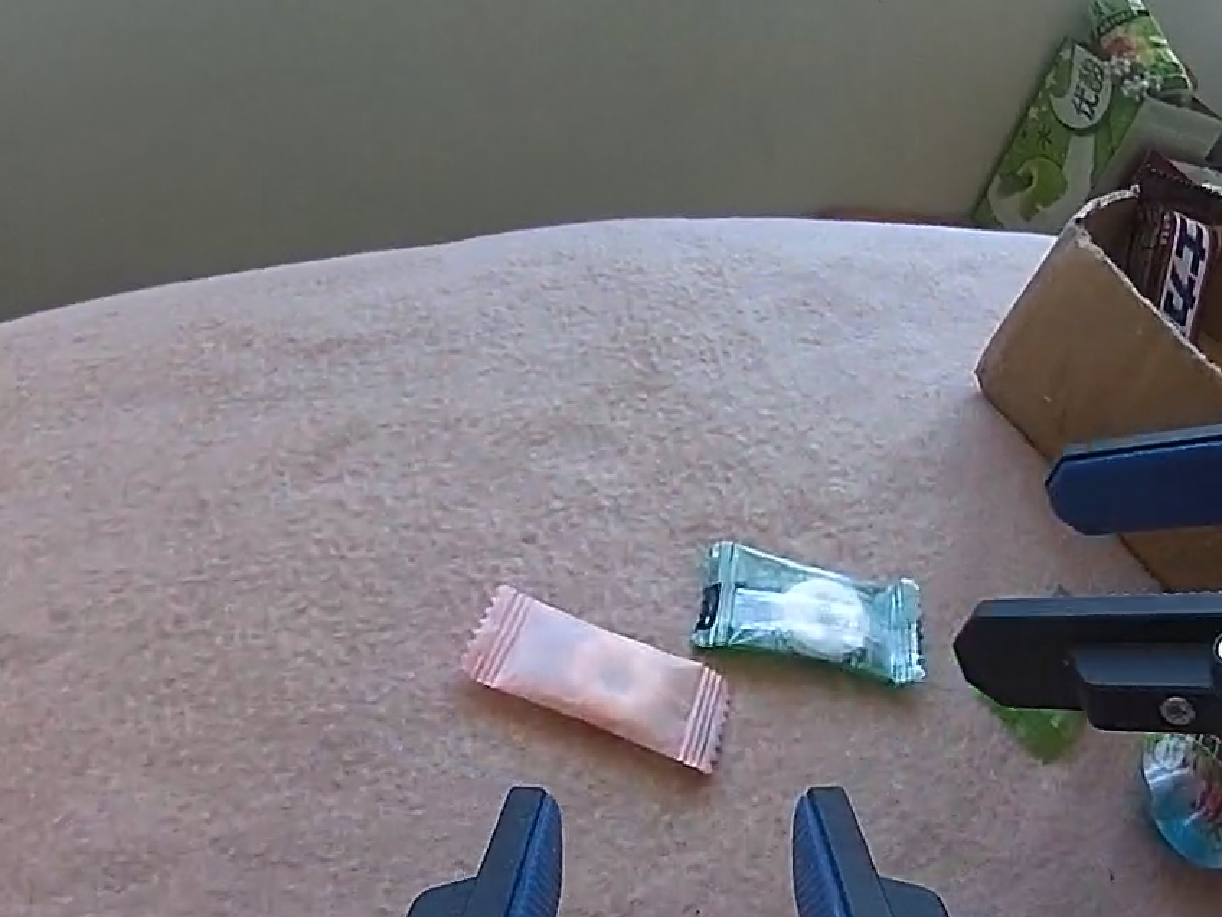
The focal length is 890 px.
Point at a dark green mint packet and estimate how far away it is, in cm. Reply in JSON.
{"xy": [812, 616], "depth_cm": 17.8}
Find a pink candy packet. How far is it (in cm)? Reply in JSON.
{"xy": [597, 678], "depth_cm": 16.0}
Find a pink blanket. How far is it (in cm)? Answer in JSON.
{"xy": [117, 565], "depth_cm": 14.9}
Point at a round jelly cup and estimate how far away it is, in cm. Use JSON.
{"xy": [1198, 803], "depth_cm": 16.1}
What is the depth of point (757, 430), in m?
0.210
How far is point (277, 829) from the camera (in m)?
0.132
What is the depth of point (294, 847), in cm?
13.1
